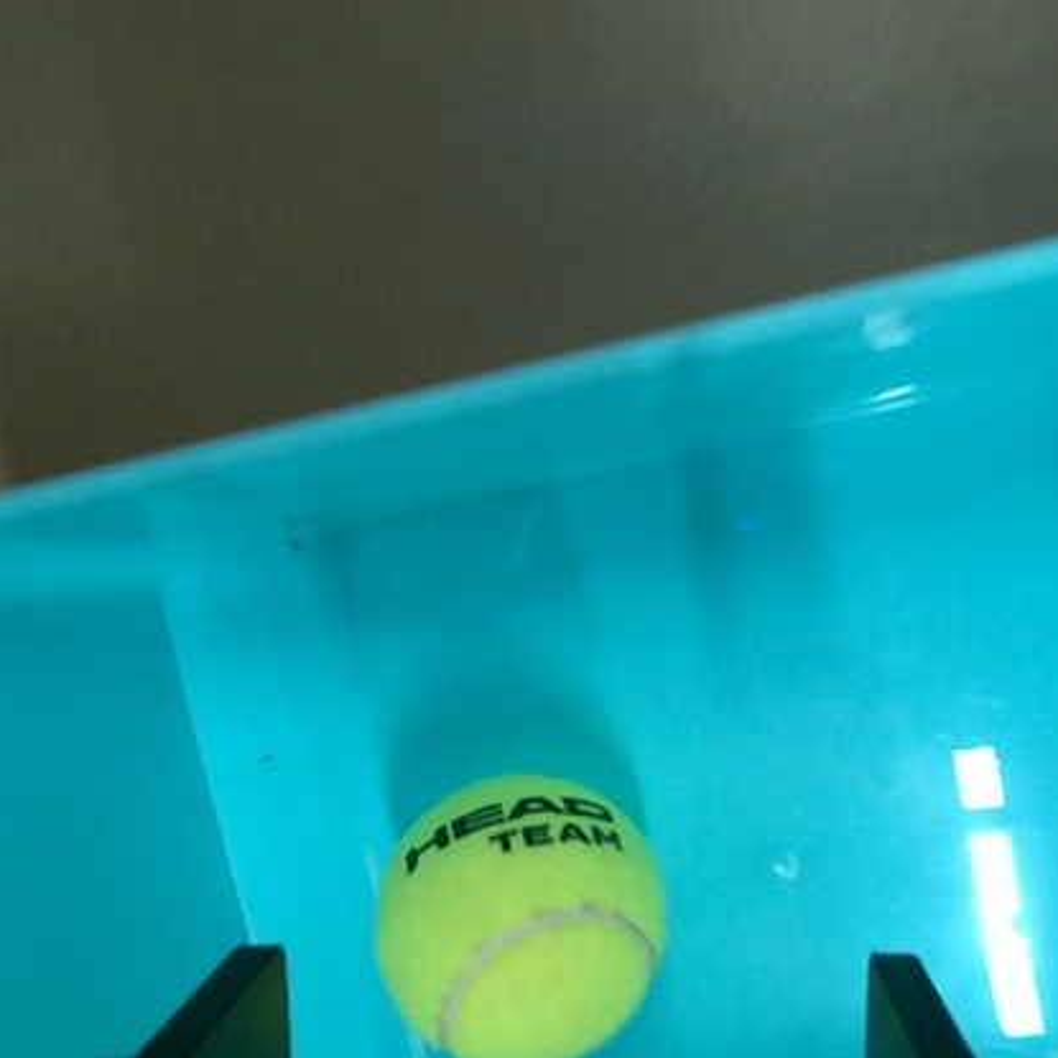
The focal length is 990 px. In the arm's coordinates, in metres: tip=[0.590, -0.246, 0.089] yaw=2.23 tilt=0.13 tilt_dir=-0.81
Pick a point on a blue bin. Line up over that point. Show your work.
Blue bin: pixel (992, 610)
Going straight down, the gripper lands at: (621, 879)
Error right in the picture ~ 0.081 m
Error up in the picture ~ 0.051 m
Picture right, in the arm's axes = (cos(yaw), sin(yaw)) = (cos(2.23), sin(2.23)) = (-0.612, 0.790)
Picture up, in the arm's axes = (-sin(yaw), cos(yaw)) = (-0.790, -0.612)
Move = error right * picture right + error up * picture up = 0.081 * (-0.612, 0.790) + 0.051 * (-0.790, -0.612) = (-0.090, 0.033) m
New position = tip + move = (0.590, -0.246) + (-0.090, 0.033) = (0.500, -0.213) m
Length of the move = sqrt((-0.090)**2 + 0.033**2) = 0.096 m
Already lined up (within 0.02 m)? 0.096 >= 0.02, so no
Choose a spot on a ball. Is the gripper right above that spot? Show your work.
Ball: pixel (523, 906)
Going straight down, the gripper lands at: (621, 879)
Error right in the picture ~ -0.020 m
Error up in the picture ~ -0.002 m
Picture right, in the arm's axes = (cos(yaw), sin(yaw)) = (cos(2.23), sin(2.23)) = (-0.612, 0.790)
Picture up, in the arm's axes = (-sin(yaw), cos(yaw)) = (-0.790, -0.612)
Move = error right * picture right + error up * picture up = -0.020 * (-0.612, 0.790) + (-0.002) * (-0.790, -0.612) = (0.014, -0.015) m
New position = tip + move = (0.590, -0.246) + (0.014, -0.015) = (0.604, -0.261) m
Length of the move = sqrt(0.014**2 + (-0.015)**2) = 0.021 m
Lined up (within 0.02 m)? 0.021 >= 0.02, so no
